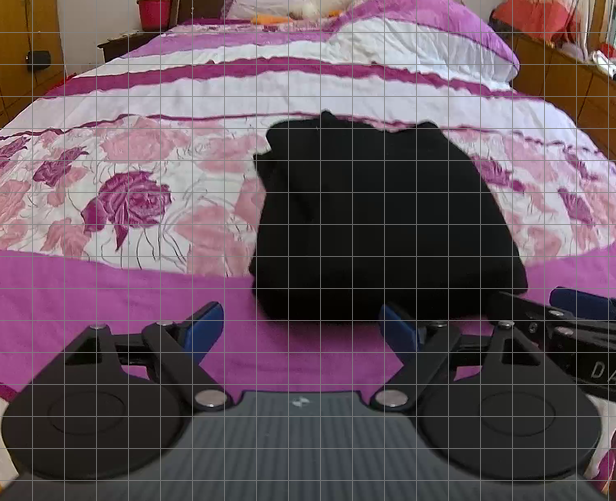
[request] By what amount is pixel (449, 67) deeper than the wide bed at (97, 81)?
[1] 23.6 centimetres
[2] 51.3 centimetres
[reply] 1
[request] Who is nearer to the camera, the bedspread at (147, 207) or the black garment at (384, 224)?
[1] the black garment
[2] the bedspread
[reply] 1
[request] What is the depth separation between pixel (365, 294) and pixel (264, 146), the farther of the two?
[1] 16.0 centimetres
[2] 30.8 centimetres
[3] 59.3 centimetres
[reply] 1
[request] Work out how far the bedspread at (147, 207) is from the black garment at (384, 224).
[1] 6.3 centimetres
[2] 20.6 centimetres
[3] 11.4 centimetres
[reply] 2
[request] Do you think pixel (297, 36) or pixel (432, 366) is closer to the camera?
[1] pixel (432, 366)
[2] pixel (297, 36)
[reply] 1
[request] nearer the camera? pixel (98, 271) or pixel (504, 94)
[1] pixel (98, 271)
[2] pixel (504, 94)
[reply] 1
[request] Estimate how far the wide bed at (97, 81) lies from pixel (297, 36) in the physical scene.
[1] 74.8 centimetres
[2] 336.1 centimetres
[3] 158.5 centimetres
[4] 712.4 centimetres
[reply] 1
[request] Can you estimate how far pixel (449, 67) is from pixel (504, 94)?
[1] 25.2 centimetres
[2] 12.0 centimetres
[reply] 1
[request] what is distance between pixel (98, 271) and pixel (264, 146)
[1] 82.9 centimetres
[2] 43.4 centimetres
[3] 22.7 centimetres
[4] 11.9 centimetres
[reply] 3
